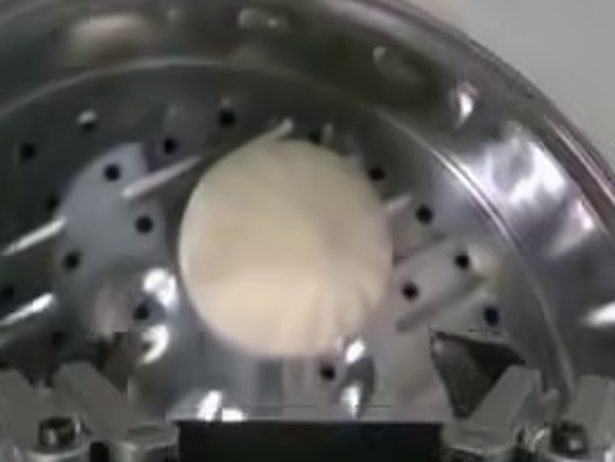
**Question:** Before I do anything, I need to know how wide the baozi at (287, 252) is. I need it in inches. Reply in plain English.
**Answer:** The span of the baozi at (287, 252) from edge to edge is 2.9 in.

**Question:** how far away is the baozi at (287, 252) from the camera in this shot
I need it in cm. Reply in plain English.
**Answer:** The baozi at (287, 252) has a depth from the camera of 25.0 cm.

